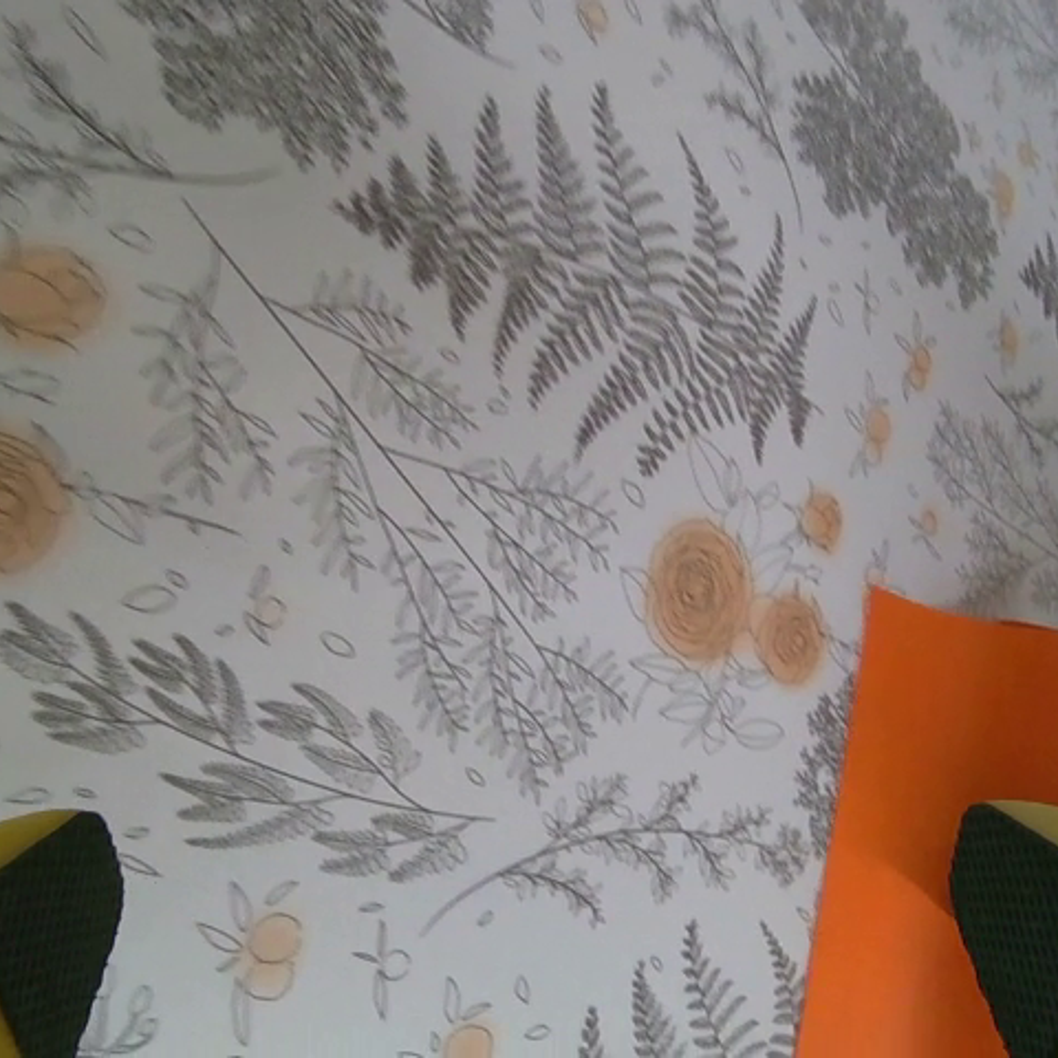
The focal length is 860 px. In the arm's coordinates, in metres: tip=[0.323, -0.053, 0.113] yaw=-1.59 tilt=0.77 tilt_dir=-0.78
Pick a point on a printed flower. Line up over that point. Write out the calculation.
Printed flower: at (697, 578)
Where the gripper would land: (263, 731)
Error right in the picture: about 0.121 m
Error up in the picture: about 0.031 m
Picture right, in the arm's axes = (cos(yaw), sin(yaw)) = (cos(-1.59), sin(-1.59)) = (-0.019, -1.000)
Picture up, in the arm's axes = (-sin(yaw), cos(yaw)) = (1.000, -0.019)
Move = error right * picture right + error up * picture up = 0.121 * (-0.019, -1.000) + 0.031 * (1.000, -0.019) = (0.029, -0.122) m
Target = tip + move = (0.323, -0.053) + (0.029, -0.122) = (0.352, -0.175) m
Length of the move = sqrt(0.029^2 + (-0.122)^2) = 0.125 m
Lined up to begin with (within 0.02 m)? 0.125 >= 0.02, so no
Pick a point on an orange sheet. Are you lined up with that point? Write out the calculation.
Orange sheet: at (973, 710)
Where the gripper would land: (263, 731)
Error right in the picture: about 0.228 m
Error up in the picture: about -0.014 m (measured parallel to the ground, though from here the point appears above the landing spot)
Picture right, in the arm's axes = (cos(yaw), sin(yaw)) = (cos(-1.59), sin(-1.59)) = (-0.019, -1.000)
Picture up, in the arm's axes = (-sin(yaw), cos(yaw)) = (1.000, -0.019)
Move = error right * picture right + error up * picture up = 0.228 * (-0.019, -1.000) + (-0.014) * (1.000, -0.019) = (-0.018, -0.228) m
Target = tip + move = (0.323, -0.053) + (-0.018, -0.228) = (0.305, -0.281) m
Length of the move = sqrt((-0.018)^2 + (-0.228)^2) = 0.229 m
Lined up (within 0.02 m)? 0.229 >= 0.02, so no
